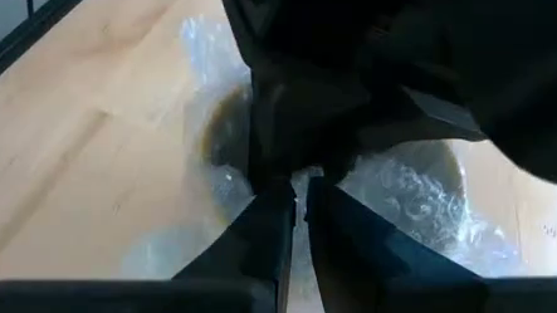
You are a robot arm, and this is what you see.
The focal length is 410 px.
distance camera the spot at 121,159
19.7 cm

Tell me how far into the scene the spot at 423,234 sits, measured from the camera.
12.5 cm

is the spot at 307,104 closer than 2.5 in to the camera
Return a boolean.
False

